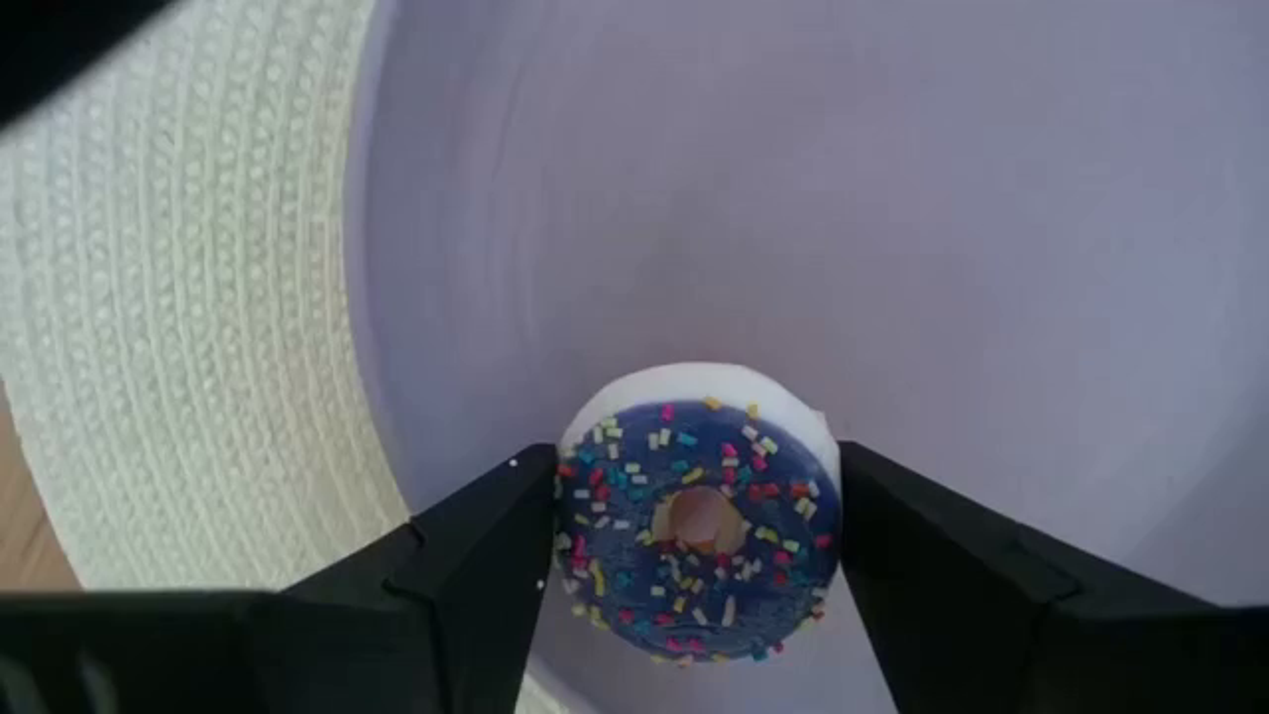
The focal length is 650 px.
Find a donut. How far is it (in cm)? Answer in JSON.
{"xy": [698, 478], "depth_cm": 9.4}
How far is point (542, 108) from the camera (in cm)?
9.8
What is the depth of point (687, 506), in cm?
9.5
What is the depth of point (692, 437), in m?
0.093
